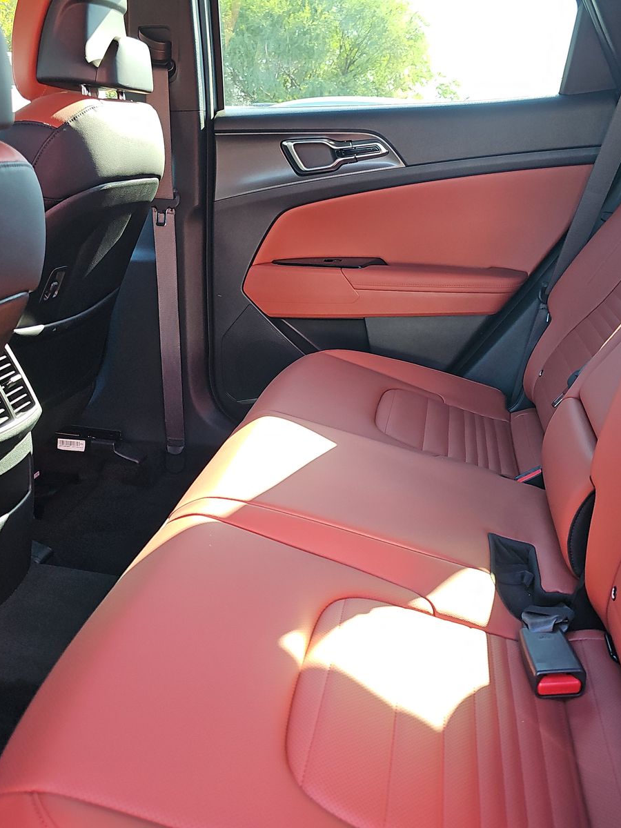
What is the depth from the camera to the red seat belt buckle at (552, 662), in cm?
81.0
